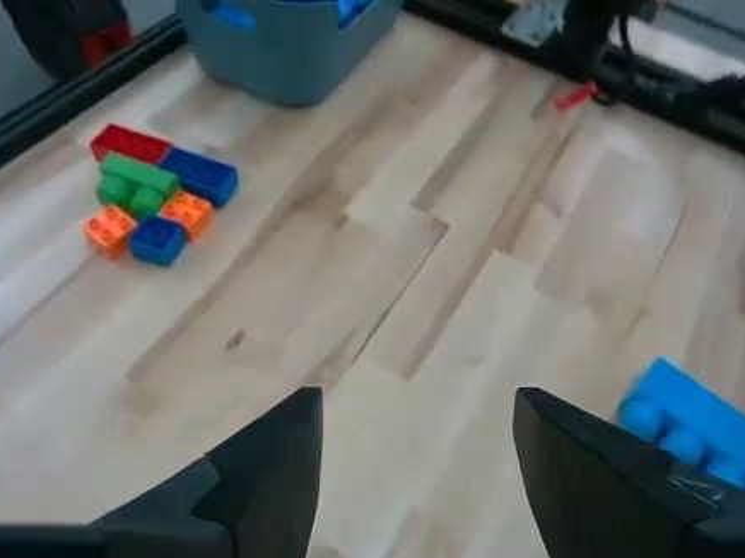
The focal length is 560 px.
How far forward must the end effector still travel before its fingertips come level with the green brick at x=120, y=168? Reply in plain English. The fingertips would come level with the green brick at x=120, y=168 after a forward move of 370 mm.
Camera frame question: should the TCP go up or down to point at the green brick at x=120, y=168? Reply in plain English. To aim directly at the green brick at x=120, y=168, the end effector must shift, in its own camera frame, up.
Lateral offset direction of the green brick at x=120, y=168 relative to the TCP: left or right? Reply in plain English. The green brick at x=120, y=168 lies to the gripper's left.
